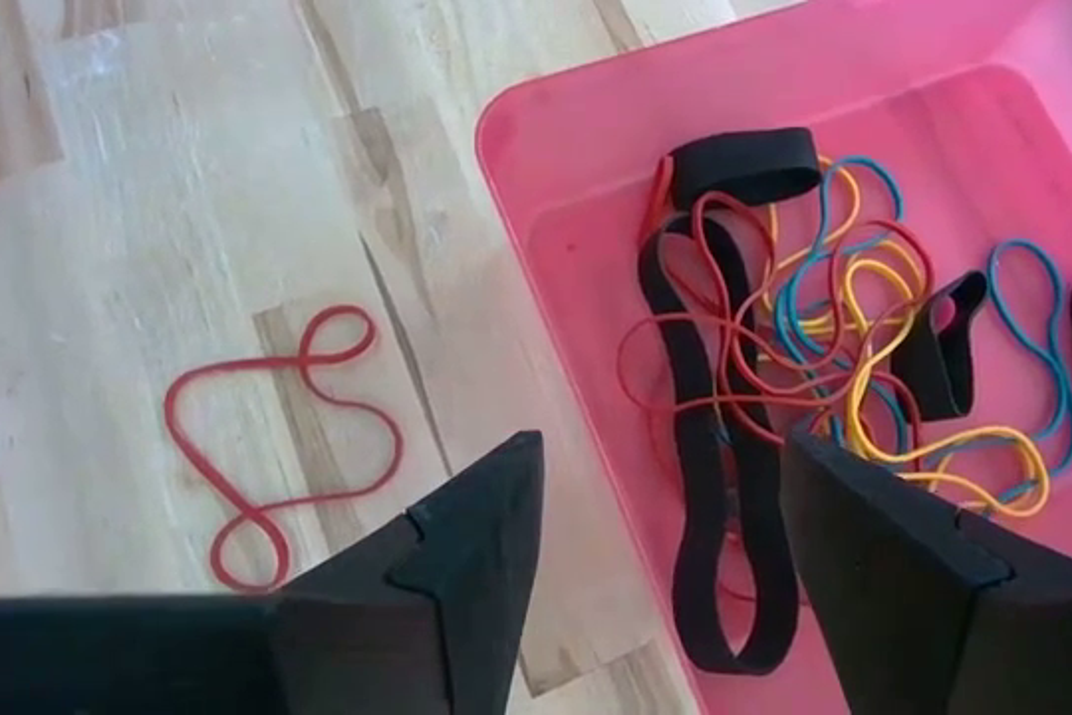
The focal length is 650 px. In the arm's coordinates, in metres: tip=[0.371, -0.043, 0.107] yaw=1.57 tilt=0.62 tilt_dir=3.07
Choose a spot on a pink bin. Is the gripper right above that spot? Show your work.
Pink bin: at (1051, 112)
Where the gripper would land: (629, 497)
Gap right in the image ≈ 0.188 m
Gap up in the image ≈ 0.165 m
Image right, in the arm's axes = (cos(yaw), sin(yaw)) = (cos(1.57), sin(1.57)) = (0.001, 1.000)
Image up, in the arm's axes = (-sin(yaw), cos(yaw)) = (-1.000, 0.001)
Move = gap right × image right + gap up × image up = 0.188 × (0.001, 1.000) + 0.165 × (-1.000, 0.001) = (-0.165, 0.188) m
Target = tip + move = (0.371, -0.043) + (-0.165, 0.188) = (0.206, 0.145) m
Length of the move = √((-0.165)² + 0.188²) = 0.250 m
Lined up (within 0.02 m)? 0.250 ≥ 0.02, so no
